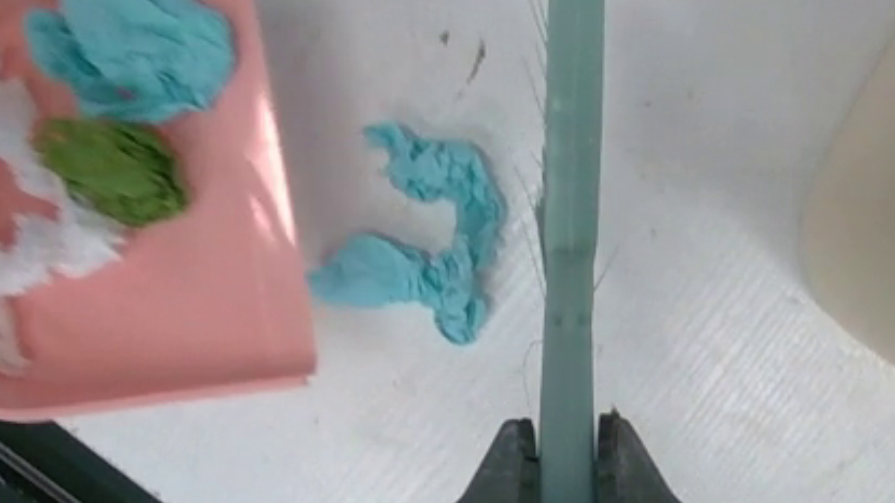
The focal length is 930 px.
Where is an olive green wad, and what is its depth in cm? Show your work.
Position in the image: (108, 168)
Edge pixels: (90, 206), (139, 124)
Size in pixels = sqrt((139 - 90)^2 + (206 - 124)^2) = 96 px
Real size ≈ 3.2 cm
Distance from the camera = focal length * real size / size in pixels = 930 * 3.2 / 96 = 31.0 cm
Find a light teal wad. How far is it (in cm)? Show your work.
Position in the image: (130, 39)
Edge pixels: (27, 35), (233, 66)
Size in pixels = sqrt((233 - 27)^2 + (66 - 35)^2) = 208 px
Real size ≈ 6.5 cm
Distance from the camera = focal length * real size / size in pixels = 930 * 6.5 / 208 = 29.1 cm
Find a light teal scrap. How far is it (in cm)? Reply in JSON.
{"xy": [472, 207], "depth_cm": 37.7}
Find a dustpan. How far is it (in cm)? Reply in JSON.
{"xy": [173, 308], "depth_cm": 32.8}
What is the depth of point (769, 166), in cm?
37.3
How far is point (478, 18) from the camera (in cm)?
37.3
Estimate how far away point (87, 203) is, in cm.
30.9
